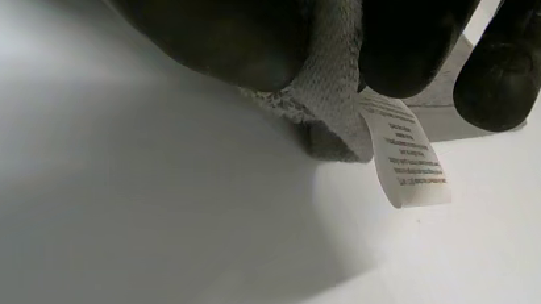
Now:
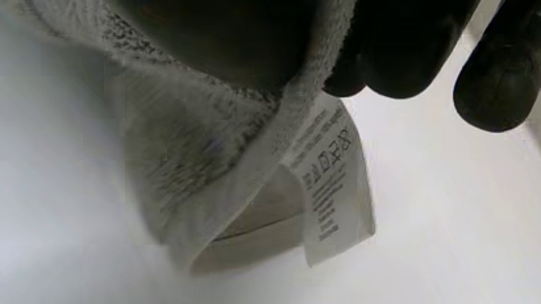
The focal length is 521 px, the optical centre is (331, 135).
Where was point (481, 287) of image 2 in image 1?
out of view
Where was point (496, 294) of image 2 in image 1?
out of view
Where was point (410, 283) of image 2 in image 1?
out of view
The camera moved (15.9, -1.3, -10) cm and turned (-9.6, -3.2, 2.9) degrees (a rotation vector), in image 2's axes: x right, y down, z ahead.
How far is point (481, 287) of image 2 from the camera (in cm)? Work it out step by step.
Match in image 1: out of view, so can't triangulate
Estimated depth ≈ 46.8 cm
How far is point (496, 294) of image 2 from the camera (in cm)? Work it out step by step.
Match in image 1: out of view, so can't triangulate
Estimated depth ≈ 47.7 cm
